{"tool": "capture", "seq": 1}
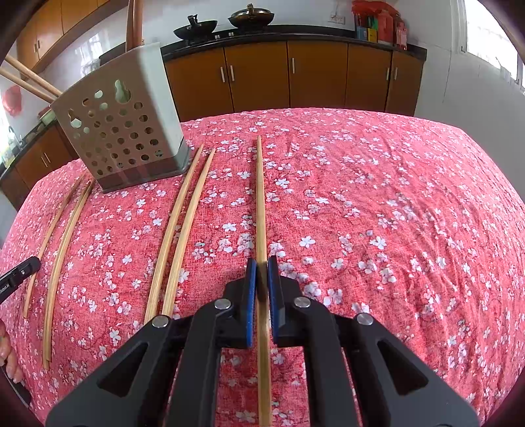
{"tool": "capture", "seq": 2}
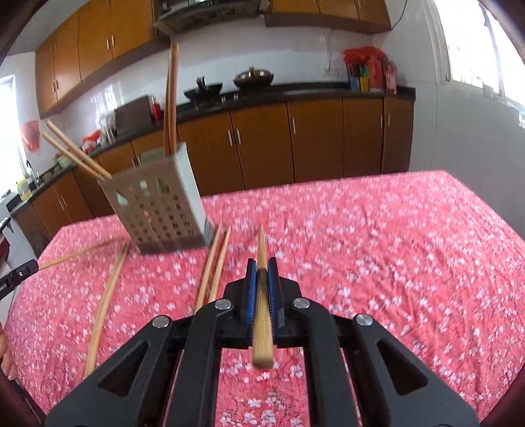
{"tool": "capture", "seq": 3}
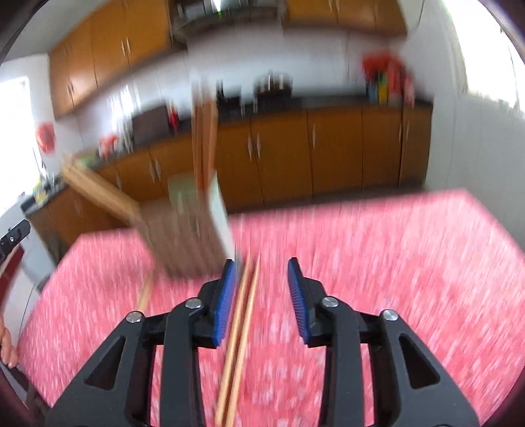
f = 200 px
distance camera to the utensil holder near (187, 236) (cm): 24.4
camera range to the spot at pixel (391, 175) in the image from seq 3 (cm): 136.9
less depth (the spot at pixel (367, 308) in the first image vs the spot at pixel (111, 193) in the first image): spot at pixel (367, 308) in the first image
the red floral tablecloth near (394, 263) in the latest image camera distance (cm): 25.3
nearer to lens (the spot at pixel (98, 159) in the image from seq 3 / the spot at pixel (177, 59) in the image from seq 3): spot at pixel (177, 59) in the image from seq 3
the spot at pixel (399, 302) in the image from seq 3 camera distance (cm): 19.8
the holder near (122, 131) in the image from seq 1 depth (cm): 14.6
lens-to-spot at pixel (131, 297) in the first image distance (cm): 11.2
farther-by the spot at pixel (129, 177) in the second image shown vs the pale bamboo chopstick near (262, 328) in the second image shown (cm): 13.7
